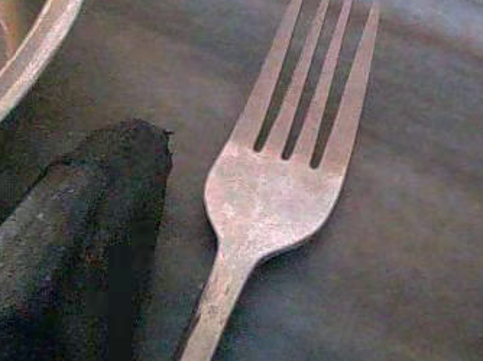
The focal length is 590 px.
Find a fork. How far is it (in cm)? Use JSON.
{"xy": [269, 199], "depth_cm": 10.5}
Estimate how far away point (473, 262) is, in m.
0.102
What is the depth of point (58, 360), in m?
0.063
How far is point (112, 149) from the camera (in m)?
0.083
